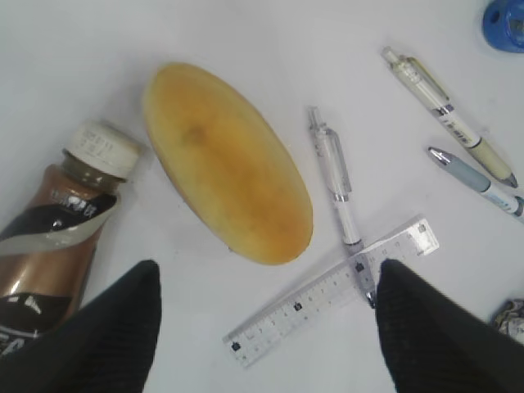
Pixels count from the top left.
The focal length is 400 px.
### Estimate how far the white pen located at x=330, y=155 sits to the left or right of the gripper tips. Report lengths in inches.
It comes to 1.6 in to the right.

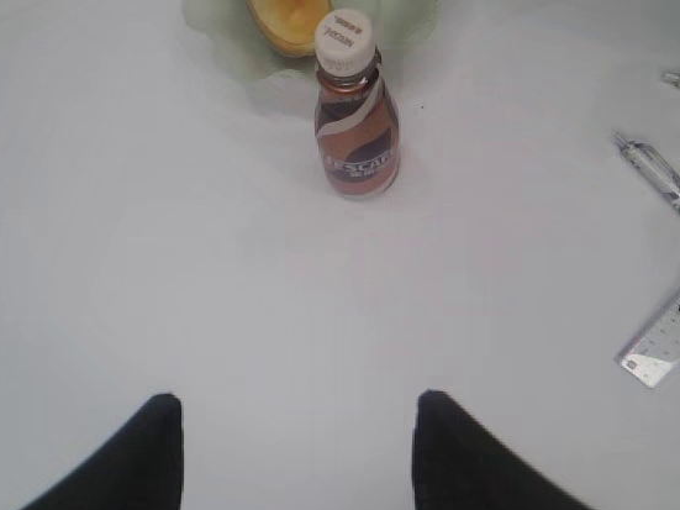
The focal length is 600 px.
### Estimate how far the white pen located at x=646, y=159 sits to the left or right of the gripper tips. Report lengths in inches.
It comes to 9.8 in to the right.

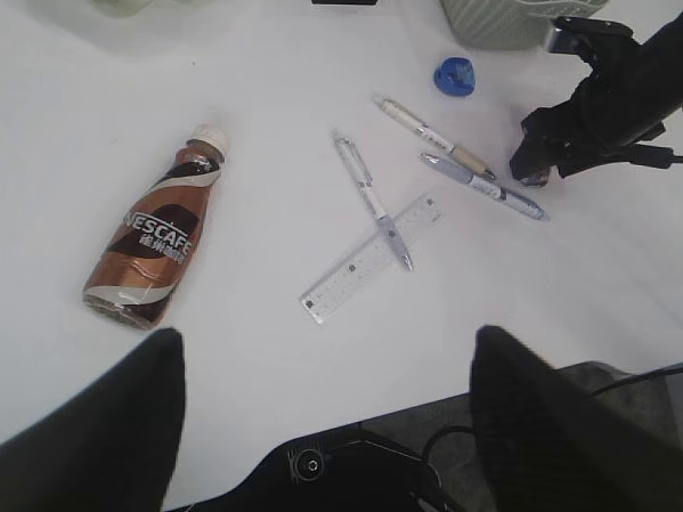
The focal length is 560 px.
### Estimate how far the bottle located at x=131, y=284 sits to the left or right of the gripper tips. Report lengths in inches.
It comes to 5.2 in to the left.

